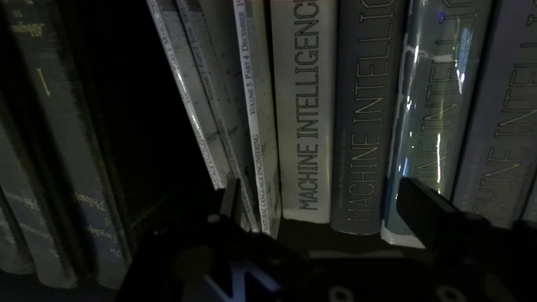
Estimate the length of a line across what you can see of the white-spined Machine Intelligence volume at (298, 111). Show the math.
Real size ≈ 4.1 cm
Opposite edges: (276, 111), (334, 111)
Size in the image = 334 - 276 = 58 px
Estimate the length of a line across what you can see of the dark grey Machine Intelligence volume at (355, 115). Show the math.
Real size ≈ 3.8 cm
Opposite edges: (335, 115), (393, 117)
Size in the image = √((393 - 335)² + (117 - 115)²) = 58 px
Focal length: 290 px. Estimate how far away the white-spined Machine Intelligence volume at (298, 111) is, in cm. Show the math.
Distance = focal length × real size / size in the image = 290 × 4.1 / 58 = 20.5 cm
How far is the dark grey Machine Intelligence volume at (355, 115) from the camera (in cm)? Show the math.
Distance = focal length × real size / size in the image = 290 × 3.8 / 58 = 19.0 cm
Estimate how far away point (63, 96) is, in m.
0.160
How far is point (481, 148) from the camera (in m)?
0.183
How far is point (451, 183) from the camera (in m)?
0.201
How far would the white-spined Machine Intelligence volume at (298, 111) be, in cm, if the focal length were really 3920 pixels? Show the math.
Distance = focal length × real size / size in the image = 3920 × 4.1 / 58 = 277.1 cm
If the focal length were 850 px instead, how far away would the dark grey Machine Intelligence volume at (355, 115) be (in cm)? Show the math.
Distance = focal length × real size / size in the image = 850 × 3.8 / 58 = 55.7 cm
